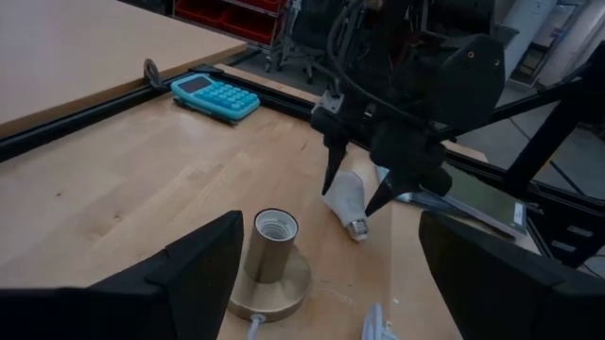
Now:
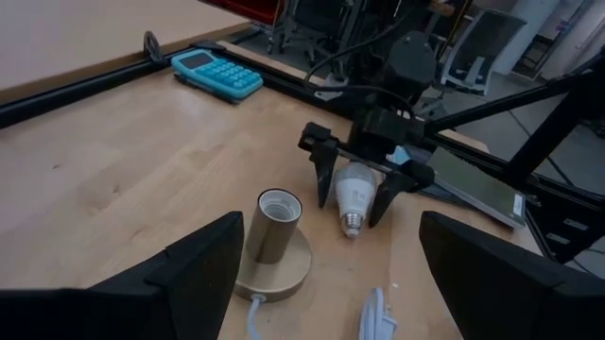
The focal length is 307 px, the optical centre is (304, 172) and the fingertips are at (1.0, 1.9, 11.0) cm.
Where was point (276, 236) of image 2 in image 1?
[274, 255]
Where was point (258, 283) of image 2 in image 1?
[257, 304]
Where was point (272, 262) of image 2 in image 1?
[271, 281]
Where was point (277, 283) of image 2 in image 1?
[276, 303]
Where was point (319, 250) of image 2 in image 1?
[318, 268]
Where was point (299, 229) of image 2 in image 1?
[296, 247]
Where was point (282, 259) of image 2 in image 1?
[281, 278]
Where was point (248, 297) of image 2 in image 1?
[247, 318]
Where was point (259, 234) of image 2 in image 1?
[257, 254]
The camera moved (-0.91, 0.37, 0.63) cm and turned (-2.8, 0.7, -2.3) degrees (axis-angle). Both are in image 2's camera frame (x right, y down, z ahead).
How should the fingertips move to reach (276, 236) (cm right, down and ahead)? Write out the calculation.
Same point in image 1: (274, 255)
Lens distortion: small
Corrected for the turn = (274, 255) rotated by (2.8, -0.7, 2.3) degrees = (268, 238)
Disparity in x = 268 - 276 = -8 px, too small to triangulate
Depth ≈ 27.5 cm
Right of the camera = (x - centre x) · depth / focal length = (276 - 304) · 27.5 / 307 = -2.5 cm
Down from the camera = (y - centre y) · depth / focal length = (236 - 172) · 27.5 / 307 = 5.7 cm
Offset = (right, down, depth) - fingertips = (-2.5, 5.7, 27.5) - (1.0, 1.9, 11.0) = (-3.5, 3.8, 16.5) cm
Is that point where the fingertips would close? no
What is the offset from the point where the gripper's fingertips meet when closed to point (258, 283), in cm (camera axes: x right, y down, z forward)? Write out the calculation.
Same point in image 1: (257, 304)
Lens distortion: small
Corrected for the turn = (257, 304) rotated by (2.8, -0.7, 2.3) degrees = (249, 285)
Disparity in x = 249 - 258 = -9 px, too small to triangulate
Depth ≈ 28.1 cm
Right of the camera ≈ -4.3 cm
Down from the camera ≈ 10.3 cm
Offset = (right, down, depth) - fingertips = (-4.3, 10.3, 28.1) - (1.0, 1.9, 11.0) = (-5.3, 8.4, 17.1) cm
Is that point where the fingertips would close? no
